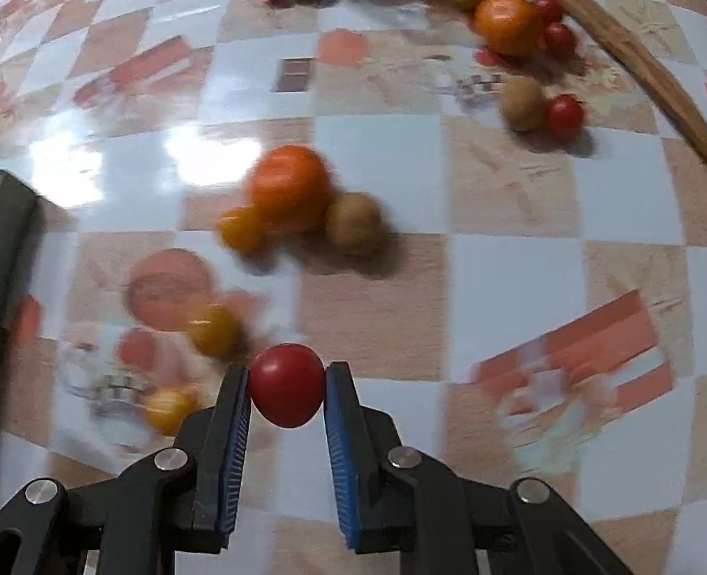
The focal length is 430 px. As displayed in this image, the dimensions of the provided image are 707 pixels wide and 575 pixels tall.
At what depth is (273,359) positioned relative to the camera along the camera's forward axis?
11.4 centimetres

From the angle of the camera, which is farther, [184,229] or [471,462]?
[184,229]

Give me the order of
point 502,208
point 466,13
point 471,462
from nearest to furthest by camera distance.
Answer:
point 471,462 → point 502,208 → point 466,13

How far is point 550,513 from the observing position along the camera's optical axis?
61 millimetres

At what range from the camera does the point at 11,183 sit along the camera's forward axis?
19.4cm

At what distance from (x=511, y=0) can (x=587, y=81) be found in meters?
0.062

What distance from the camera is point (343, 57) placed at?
0.215 meters

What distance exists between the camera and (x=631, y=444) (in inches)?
6.11

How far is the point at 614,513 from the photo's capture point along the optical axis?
0.149 m

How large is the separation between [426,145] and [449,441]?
0.437ft

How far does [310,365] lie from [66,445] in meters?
0.165

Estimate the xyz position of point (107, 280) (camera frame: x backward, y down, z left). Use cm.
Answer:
(-19.9, -0.3, 12.8)

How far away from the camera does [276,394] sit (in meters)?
0.112

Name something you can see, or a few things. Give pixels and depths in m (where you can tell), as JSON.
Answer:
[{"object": "checked tablecloth", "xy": [365, 184]}, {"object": "red tomato", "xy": [286, 385], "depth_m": 0.112}]

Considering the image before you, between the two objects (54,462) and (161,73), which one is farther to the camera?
(161,73)

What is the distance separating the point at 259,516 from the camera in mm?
165

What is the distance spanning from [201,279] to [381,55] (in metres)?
0.154

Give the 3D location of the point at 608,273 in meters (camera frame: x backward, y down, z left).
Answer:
(-0.174, -0.005, -0.119)
